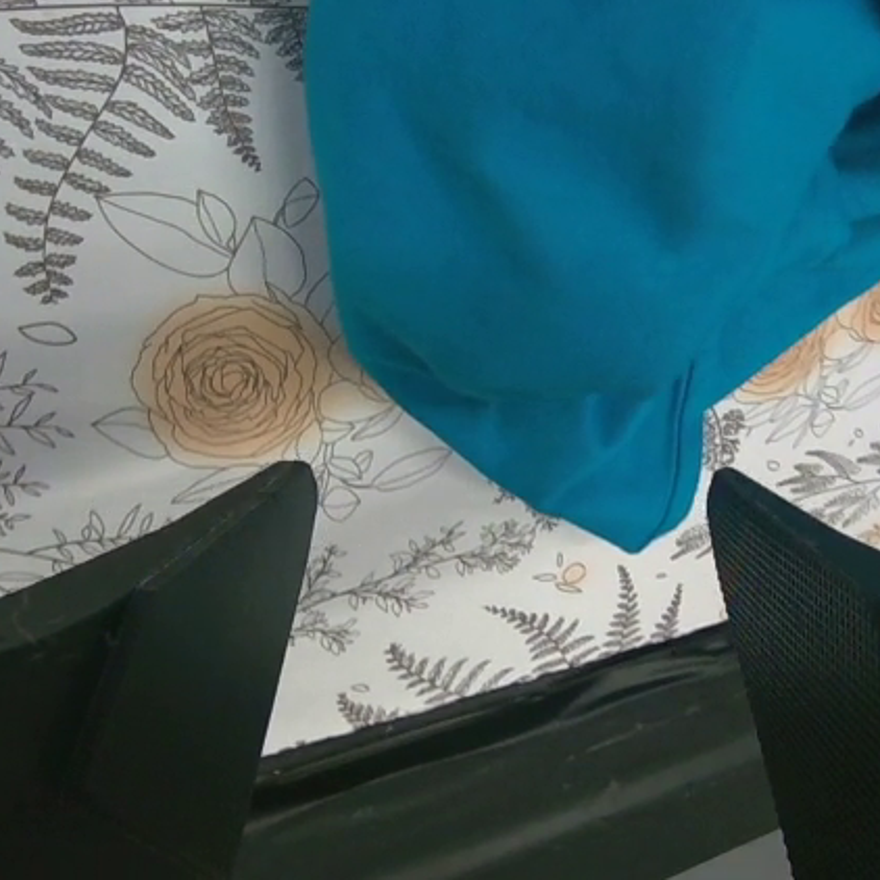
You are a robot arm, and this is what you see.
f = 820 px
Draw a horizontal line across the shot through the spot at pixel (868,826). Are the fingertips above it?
Yes.

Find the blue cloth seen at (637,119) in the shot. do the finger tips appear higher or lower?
The finger tips are lower in the shot.

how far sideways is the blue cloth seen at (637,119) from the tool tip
Best guess: 1.8 centimeters to the right.

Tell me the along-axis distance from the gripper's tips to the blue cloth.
1.8 centimeters in the pointing direction.

